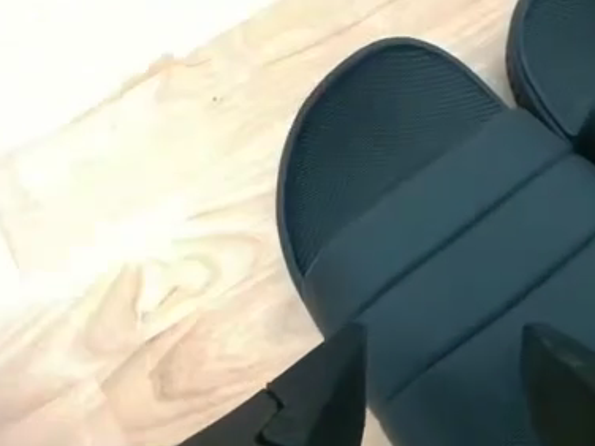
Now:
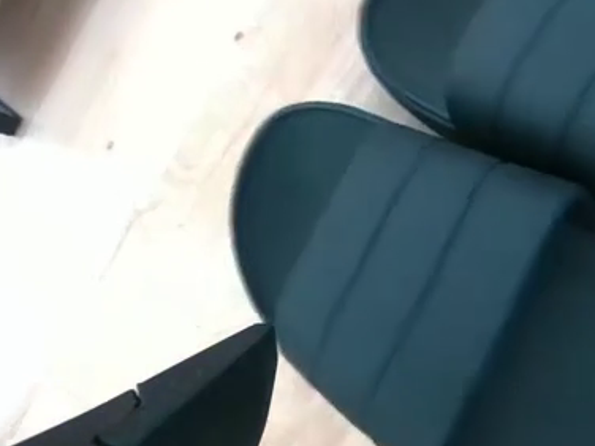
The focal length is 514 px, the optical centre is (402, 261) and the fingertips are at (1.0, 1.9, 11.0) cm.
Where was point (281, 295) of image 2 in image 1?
[325, 247]
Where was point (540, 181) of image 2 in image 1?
out of view
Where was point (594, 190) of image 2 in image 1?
out of view
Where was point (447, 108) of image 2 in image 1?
[586, 127]
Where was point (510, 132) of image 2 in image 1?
out of view
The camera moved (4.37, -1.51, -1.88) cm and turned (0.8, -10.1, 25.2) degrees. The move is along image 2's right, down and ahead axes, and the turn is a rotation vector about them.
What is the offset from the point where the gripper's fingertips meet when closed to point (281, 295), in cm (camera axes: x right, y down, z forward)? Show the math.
Match in image 1: (325, 247)
Lens distortion: small
Corrected for the turn = (325, 247) rotated by (-0.8, 10.1, -25.2) degrees = (416, 268)
Disparity in x = 416 − 281 = 135 px
Pixels from centre = 416 − 402 = 14 px
Depth = (focal length × move right − pixels from centre × move ahead) ÷ disparity = (514 × 4.37 − 14 × (-1.88)) ÷ 135 = (2246.18 − (-26.32)) ÷ 135 = 2272.5 ÷ 135 = 16.8 cm
Right of the camera = (x − centre x) × depth ÷ focal length = (281 − 402) × 16.8 ÷ 514 = -4.0 cm
Down from the camera = (y − centre y) × depth ÷ focal length = (295 − 261) × 16.8 ÷ 514 = 1.1 cm
From the fingertips = (right, down, depth) − fingertips = (-4.0, 1.1, 16.8) − (1.0, 1.9, 11.0) = (-5.0, -0.8, 5.8) cm
If I closed now, would that point be between the fingertips? no
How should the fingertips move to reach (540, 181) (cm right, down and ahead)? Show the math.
Match in image 1: out of view, so can't triangulate
Depth ≈ 13.2 cm
Right of the camera = (x − centre x) × depth ÷ focal length = (540 − 402) × 13.2 ÷ 514 = 3.5 cm
Down from the camera = (y − centre y) × depth ÷ focal length = (181 − 261) × 13.2 ÷ 514 = -2.1 cm
From the fingertips = (right, down, depth) − fingertips = (3.5, -2.1, 13.2) − (1.0, 1.9, 11.0) = (2.5, -4.0, 2.2) cm
If I closed now, would that point be between the fingertips? no
